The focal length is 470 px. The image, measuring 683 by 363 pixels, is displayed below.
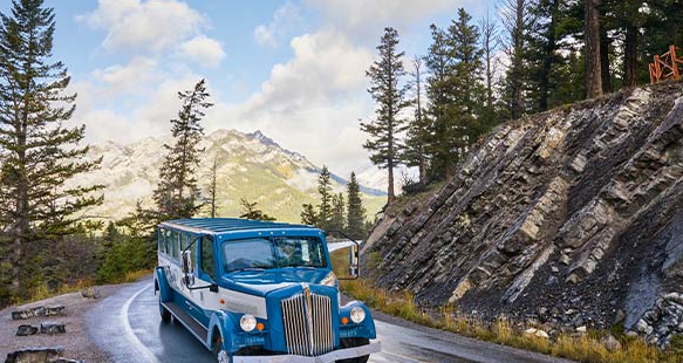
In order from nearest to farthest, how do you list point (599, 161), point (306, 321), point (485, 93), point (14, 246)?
point (306, 321) → point (599, 161) → point (14, 246) → point (485, 93)

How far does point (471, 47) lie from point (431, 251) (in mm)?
30127

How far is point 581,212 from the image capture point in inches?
540

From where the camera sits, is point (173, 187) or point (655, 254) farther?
point (173, 187)

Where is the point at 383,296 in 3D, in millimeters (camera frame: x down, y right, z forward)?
(4446, 1603, 18258)

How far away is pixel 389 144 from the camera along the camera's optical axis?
50012mm

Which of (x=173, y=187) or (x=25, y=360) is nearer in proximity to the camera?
(x=25, y=360)

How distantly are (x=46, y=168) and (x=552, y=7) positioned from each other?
118ft

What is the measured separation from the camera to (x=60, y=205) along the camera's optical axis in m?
31.5

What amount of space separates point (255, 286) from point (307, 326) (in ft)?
3.62

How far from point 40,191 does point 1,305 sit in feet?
24.0

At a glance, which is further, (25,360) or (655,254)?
(655,254)

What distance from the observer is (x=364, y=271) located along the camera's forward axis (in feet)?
91.6

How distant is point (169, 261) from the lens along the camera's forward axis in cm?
1359

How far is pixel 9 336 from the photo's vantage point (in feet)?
39.1

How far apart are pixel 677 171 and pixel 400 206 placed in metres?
26.3

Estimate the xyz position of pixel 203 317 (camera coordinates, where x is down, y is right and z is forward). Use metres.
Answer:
(2.80, -2.84, 9.53)

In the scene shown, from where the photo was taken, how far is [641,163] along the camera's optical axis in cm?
1338

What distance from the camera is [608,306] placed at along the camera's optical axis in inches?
430

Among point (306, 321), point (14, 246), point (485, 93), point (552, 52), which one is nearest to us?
point (306, 321)

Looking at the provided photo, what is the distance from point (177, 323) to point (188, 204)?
34.5 meters

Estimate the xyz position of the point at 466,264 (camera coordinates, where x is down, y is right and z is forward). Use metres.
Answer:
(2.91, 4.39, 16.81)

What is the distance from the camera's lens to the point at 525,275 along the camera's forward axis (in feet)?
44.6
